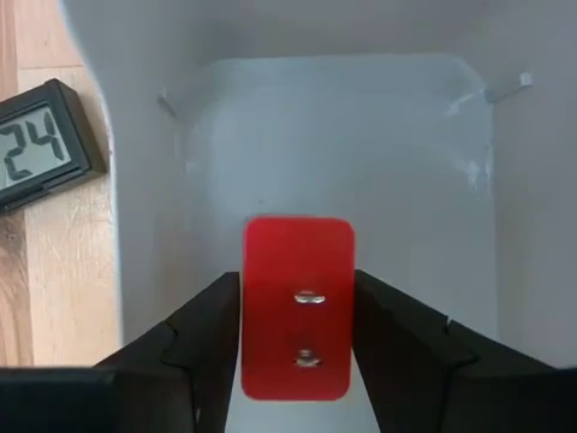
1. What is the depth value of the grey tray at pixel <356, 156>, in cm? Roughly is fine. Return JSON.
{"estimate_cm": 16}
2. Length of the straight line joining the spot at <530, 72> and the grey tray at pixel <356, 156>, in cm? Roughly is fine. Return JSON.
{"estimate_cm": 6}
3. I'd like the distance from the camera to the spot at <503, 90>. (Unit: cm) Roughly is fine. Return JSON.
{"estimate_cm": 15}
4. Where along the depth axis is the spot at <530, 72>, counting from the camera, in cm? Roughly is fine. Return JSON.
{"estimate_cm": 14}
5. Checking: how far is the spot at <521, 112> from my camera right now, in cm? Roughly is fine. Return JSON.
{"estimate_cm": 14}
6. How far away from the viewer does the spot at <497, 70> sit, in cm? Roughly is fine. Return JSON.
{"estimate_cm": 15}
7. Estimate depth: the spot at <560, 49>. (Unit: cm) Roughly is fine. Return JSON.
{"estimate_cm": 12}
